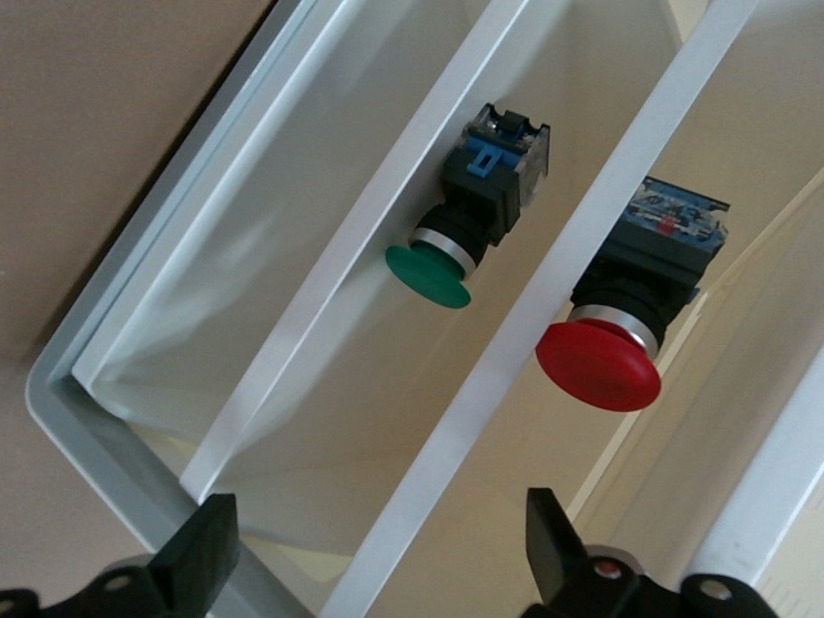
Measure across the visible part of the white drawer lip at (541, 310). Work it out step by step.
True size ≈ 1.1 cm
Edges: (520, 296), (554, 318)
Apparent size = √((554 - 520)² + (318 - 296)²) = 40 px
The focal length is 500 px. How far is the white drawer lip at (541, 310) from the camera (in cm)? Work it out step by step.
Depth = focal length · true size / apparent size = 500 · 1.1 / 40 = 13.8 cm
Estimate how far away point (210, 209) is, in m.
0.193
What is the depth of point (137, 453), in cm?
18.0
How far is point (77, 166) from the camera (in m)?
0.169
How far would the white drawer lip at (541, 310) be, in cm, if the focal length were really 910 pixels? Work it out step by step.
Depth = focal length · true size / apparent size = 910 · 1.1 / 40 = 25.0 cm
